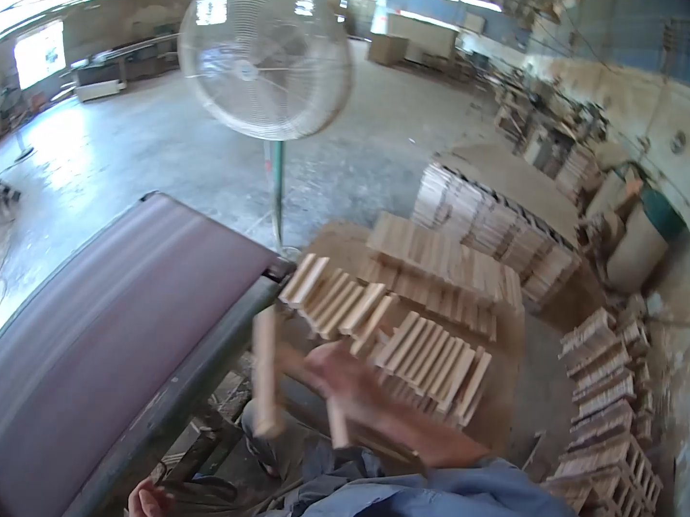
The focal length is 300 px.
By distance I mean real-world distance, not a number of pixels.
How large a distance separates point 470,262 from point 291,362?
23.66 inches

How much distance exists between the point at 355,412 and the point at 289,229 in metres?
1.591

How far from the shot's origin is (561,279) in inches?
61.49

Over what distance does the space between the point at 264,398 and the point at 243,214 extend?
185.6 cm

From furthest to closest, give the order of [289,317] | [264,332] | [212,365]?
[289,317] → [212,365] → [264,332]

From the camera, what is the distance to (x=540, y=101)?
2340 millimetres

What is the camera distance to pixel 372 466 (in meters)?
0.481

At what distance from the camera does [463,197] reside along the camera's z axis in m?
1.685

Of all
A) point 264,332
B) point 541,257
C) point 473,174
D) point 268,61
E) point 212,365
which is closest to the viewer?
point 264,332

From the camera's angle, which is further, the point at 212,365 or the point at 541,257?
the point at 541,257

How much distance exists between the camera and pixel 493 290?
711 mm

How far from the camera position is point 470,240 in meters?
1.789

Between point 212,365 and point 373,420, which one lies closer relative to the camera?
point 373,420

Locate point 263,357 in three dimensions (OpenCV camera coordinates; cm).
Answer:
(-8.5, 10.4, 29.1)

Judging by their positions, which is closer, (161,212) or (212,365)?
(212,365)

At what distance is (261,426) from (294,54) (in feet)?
2.812

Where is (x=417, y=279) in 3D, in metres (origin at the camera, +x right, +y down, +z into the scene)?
(0.218, 0.062, 0.876)

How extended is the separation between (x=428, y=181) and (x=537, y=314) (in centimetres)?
125.0

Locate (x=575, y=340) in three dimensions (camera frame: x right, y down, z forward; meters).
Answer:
(1.572, 0.535, 1.496)

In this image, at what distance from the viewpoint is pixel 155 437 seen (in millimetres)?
368

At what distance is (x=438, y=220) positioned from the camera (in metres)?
1.840

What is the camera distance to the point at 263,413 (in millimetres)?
248

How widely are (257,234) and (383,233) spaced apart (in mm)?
1200
